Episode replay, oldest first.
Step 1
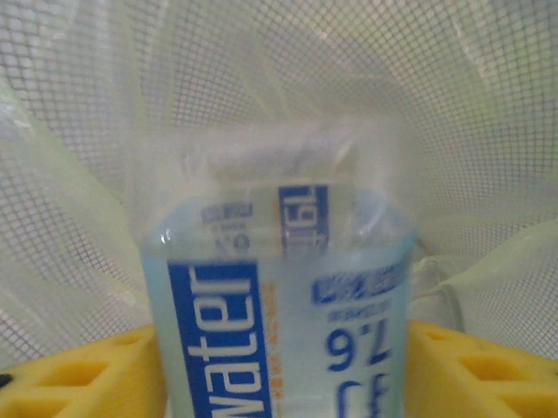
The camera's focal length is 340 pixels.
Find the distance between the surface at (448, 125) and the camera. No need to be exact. Approx. 15 cm.
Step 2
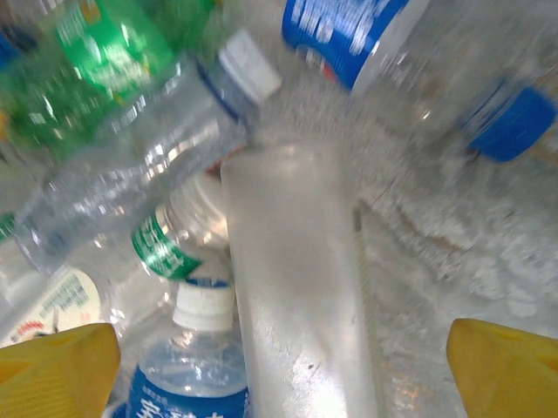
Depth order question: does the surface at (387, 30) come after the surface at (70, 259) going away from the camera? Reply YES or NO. NO.
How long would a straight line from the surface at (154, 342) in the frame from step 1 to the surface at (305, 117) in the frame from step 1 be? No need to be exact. Approx. 12 cm.
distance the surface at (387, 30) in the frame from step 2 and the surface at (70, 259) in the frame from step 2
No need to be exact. Approx. 19 cm.
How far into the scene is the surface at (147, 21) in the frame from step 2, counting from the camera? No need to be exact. Approx. 17 cm.
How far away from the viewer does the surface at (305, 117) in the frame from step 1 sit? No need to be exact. Approx. 16 cm.
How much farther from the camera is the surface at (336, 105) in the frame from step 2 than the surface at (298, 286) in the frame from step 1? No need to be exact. 13 cm.
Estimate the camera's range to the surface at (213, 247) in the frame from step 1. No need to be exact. Approx. 6 cm.
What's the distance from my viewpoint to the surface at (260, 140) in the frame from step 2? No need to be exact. Approx. 20 cm.
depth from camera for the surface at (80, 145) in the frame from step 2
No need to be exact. Approx. 21 cm.
